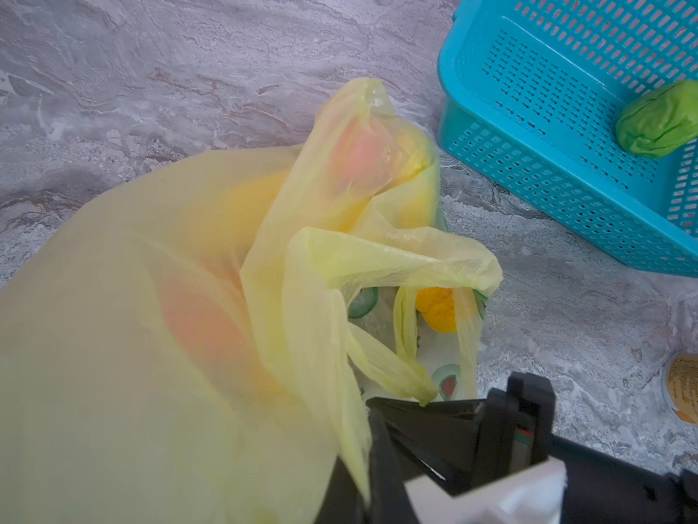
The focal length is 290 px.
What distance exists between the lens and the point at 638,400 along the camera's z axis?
303 mm

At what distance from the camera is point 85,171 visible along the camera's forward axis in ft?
0.912

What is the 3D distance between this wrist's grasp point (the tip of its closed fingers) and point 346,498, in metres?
0.033

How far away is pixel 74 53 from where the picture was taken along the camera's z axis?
0.959ft

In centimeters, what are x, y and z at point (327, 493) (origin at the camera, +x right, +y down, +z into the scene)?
(-0.4, 4.7, 6.5)

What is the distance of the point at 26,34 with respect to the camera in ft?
0.952

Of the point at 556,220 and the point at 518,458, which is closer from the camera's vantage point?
the point at 518,458

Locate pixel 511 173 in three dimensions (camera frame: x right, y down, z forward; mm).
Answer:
(161, -82, 279)

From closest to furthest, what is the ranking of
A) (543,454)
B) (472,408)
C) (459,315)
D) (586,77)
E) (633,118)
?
1. (543,454)
2. (472,408)
3. (459,315)
4. (633,118)
5. (586,77)

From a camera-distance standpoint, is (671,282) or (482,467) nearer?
(482,467)

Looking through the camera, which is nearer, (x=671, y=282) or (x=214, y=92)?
(x=214, y=92)

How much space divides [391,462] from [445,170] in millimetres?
298

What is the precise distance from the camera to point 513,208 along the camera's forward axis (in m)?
0.319

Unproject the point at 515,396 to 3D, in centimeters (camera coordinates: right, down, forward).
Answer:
(7.9, 5.9, 13.4)

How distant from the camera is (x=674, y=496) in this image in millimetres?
114

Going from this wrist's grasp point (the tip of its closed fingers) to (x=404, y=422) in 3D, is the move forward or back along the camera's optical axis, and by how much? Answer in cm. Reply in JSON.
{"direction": "forward", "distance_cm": 7.1}

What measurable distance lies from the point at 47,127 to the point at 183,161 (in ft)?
0.402

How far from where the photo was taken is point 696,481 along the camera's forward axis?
0.390 feet

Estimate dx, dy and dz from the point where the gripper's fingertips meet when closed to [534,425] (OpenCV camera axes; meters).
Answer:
(0.077, 0.018, 0.032)

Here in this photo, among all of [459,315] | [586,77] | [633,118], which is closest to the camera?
[459,315]

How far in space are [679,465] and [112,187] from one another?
62.9 centimetres

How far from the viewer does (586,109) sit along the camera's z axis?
345 millimetres

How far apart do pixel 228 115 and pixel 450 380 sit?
1.071 ft

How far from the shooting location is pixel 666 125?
0.290 m

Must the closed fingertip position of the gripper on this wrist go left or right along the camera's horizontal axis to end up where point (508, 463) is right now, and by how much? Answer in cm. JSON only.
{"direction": "right", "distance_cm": 6.6}

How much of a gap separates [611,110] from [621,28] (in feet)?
0.273

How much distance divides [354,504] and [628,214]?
0.281 metres
